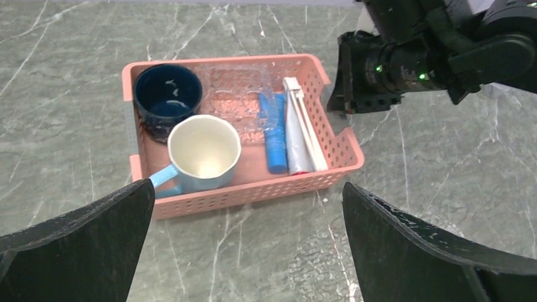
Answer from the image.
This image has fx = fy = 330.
From the end effector fingertips to the white cup near (203, 143) it is 10.0 inches.
In the comparison of the dark blue mug near (167, 83) and the pink basket near (257, 185), the gripper's nearest is the pink basket.
